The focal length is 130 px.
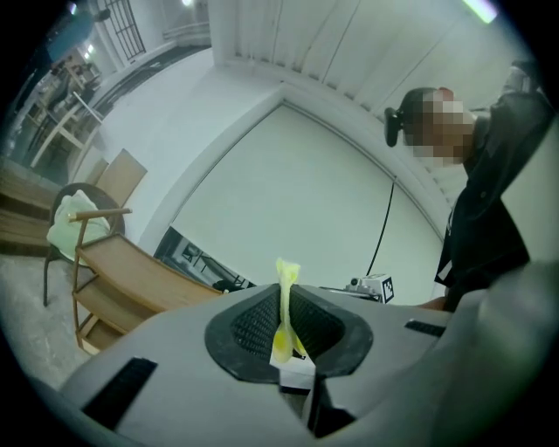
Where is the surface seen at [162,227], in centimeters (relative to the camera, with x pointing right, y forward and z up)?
(-94.7, 83.1, -4.6)

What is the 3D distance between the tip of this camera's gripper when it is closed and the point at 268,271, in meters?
0.92

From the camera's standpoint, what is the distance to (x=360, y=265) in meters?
1.09

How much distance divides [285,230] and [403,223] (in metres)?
1.51

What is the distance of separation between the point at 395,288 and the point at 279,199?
1608 millimetres

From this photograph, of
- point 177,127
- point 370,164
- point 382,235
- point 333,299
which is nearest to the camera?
point 333,299

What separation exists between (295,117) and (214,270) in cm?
213.7

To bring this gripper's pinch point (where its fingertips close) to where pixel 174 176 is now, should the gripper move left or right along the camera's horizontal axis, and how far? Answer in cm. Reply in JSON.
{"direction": "left", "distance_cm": 77.7}

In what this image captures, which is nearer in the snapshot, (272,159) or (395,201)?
(272,159)

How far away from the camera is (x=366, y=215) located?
1198 millimetres

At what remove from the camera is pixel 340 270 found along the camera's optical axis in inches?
41.55

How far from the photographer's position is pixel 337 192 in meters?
1.18

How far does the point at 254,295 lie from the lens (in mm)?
81

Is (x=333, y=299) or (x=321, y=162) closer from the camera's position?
(x=333, y=299)

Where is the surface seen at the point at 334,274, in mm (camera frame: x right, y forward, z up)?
(455, 1042, -455)

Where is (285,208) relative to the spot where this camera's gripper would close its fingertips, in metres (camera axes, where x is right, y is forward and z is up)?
(0.019, 0.962, 0.163)

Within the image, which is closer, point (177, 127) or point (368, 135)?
point (177, 127)

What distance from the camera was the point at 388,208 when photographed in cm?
127.6

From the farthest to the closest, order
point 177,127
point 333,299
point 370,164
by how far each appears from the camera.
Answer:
point 370,164, point 177,127, point 333,299

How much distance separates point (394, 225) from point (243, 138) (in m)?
1.88

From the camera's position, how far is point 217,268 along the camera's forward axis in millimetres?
1673

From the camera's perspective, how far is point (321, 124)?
1323 mm

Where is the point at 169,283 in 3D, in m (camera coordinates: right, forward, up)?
(-0.502, 0.449, -0.276)

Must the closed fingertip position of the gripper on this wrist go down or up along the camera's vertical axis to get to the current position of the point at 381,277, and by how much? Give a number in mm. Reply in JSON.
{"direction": "down", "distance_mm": 74}

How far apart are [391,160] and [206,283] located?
2521mm

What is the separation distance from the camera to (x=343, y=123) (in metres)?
1.26

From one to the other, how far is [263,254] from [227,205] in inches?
18.84
